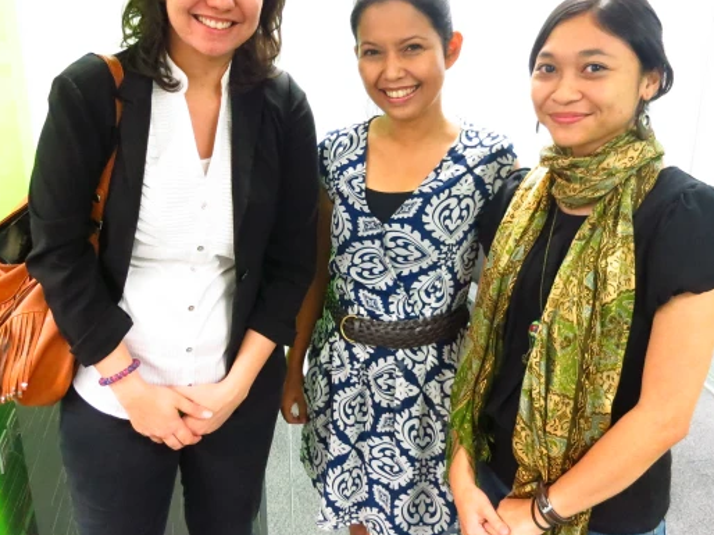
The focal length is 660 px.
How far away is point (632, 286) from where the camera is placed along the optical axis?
887 millimetres

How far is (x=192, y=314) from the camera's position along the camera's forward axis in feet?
3.36

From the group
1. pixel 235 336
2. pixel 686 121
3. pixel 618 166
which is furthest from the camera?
pixel 686 121

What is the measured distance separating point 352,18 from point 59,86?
0.51m

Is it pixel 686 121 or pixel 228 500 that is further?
pixel 686 121

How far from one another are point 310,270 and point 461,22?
4.47 feet

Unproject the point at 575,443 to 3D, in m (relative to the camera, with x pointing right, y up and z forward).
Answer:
(0.32, -0.25, 1.00)

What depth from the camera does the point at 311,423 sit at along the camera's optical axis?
1.30 meters

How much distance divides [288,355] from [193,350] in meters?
0.36

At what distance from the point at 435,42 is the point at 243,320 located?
0.55 metres

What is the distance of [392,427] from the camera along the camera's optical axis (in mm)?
1197

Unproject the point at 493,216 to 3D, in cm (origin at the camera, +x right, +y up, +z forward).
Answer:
(23, 9, 113)

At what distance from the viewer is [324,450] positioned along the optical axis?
1286mm

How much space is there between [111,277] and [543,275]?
64 cm

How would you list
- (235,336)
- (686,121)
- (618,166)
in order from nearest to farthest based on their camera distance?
(618,166) < (235,336) < (686,121)

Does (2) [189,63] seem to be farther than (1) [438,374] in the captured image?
No

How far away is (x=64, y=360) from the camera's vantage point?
101 centimetres

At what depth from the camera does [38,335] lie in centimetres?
99

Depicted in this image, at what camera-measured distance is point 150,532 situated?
1139 millimetres

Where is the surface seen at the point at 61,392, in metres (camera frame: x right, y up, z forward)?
(-0.46, -0.20, 1.03)

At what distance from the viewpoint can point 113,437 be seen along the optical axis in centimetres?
104

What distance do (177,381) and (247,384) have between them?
114mm

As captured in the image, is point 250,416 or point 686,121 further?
point 686,121
